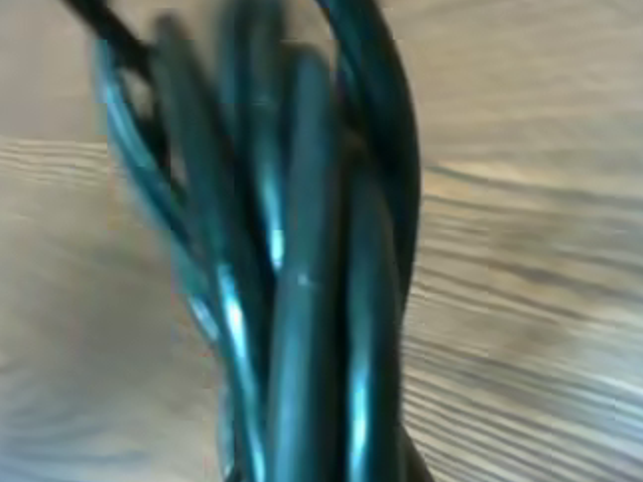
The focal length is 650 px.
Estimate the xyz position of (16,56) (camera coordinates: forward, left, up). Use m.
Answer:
(0.673, 0.315, 0.192)

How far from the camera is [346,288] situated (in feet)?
0.21

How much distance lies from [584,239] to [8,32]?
70.4 cm

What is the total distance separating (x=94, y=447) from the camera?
363 millimetres

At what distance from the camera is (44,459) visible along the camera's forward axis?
1.284 ft

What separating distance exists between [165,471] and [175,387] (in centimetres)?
3.9

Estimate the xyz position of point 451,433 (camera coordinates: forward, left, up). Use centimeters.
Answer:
(22.7, -4.6, -6.7)

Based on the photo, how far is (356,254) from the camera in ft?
0.21

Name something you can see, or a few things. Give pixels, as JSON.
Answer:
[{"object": "cords", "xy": [302, 246]}]

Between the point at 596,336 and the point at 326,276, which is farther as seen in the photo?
the point at 596,336

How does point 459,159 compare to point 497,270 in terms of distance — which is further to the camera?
point 459,159

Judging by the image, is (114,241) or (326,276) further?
(114,241)

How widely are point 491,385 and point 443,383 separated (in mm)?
19

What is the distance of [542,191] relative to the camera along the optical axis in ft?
0.76

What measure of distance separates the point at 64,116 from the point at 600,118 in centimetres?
44.4

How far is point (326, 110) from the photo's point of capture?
7.3 cm

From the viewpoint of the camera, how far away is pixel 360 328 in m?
0.06

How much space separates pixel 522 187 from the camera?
0.24 m
